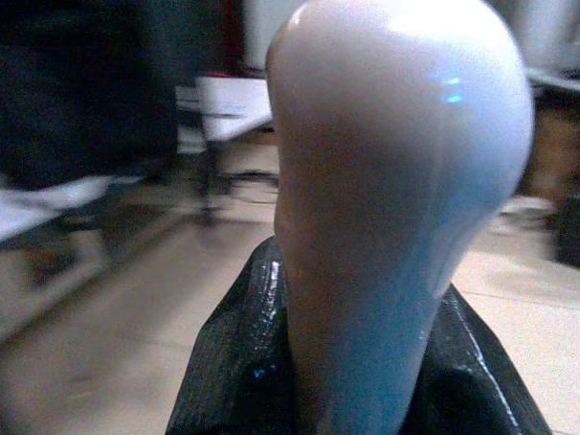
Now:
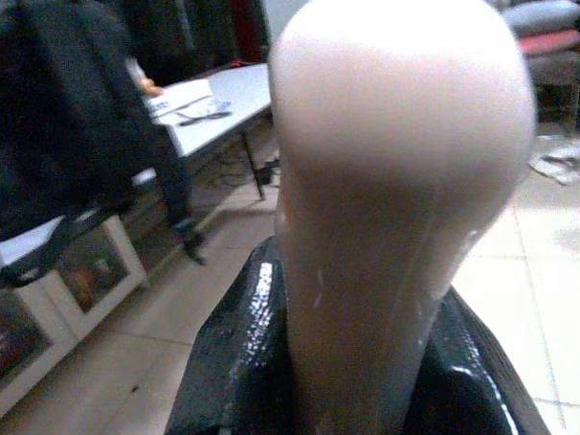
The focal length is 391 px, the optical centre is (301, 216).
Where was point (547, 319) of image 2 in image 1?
hidden
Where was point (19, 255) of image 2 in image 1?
[58, 205]
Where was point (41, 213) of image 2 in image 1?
[74, 170]
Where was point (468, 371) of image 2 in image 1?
on the gripper
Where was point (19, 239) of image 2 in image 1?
[50, 191]
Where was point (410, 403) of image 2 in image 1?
on the gripper
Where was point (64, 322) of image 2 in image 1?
[6, 301]
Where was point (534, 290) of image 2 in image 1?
hidden
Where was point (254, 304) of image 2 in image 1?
on the gripper
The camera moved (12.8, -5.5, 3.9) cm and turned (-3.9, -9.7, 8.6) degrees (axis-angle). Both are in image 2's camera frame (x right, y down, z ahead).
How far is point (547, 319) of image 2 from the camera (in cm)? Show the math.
Match in image 1: hidden, so can't triangulate
Estimated depth ≈ 97.4 cm
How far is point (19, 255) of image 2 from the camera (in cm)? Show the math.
Match in image 1: (58, 205)
Lens distortion: small
With the camera's turn undone = (58, 205) rotated by (3.9, 9.7, -8.6) degrees = (140, 209)
Parallax in x = 140 − 19 = 121 px
Pixels from centre = 140 − 301 = -161 px
Depth = (focal length × move right − pixels from centre × move ahead) / parallax = (391 × 12.8 − (-161) × 3.9) / 121 = (5004.8 − (-627.9)) / 121 = 5632.7 / 121 = 46.6 cm
